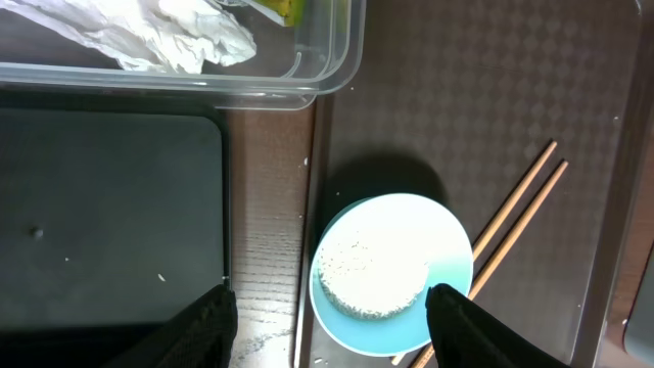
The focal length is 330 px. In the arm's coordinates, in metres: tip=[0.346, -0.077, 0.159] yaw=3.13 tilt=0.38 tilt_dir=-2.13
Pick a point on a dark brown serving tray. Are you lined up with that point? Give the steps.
Dark brown serving tray: at (492, 77)
Going straight down, the gripper lands at: (284, 200)
Gap right in the picture ~ 0.169 m
Gap up in the picture ~ 0.099 m
Picture right, in the arm's axes = (cos(yaw), sin(yaw)) = (cos(3.13), sin(3.13)) = (-1.000, 0.012)
Picture up, in the arm's axes = (-sin(yaw), cos(yaw)) = (-0.012, -1.000)
Move = gap right * picture right + gap up * picture up = 0.169 * (-1.000, 0.012) + 0.099 * (-0.012, -1.000) = (-0.170, -0.097) m
Target = tip + move = (0.346, -0.077) + (-0.170, -0.097) = (0.176, -0.174) m
Length of the move = sqrt((-0.170)**2 + (-0.097)**2) = 0.196 m
Lined up (within 0.02 m)? 0.196 >= 0.02, so no
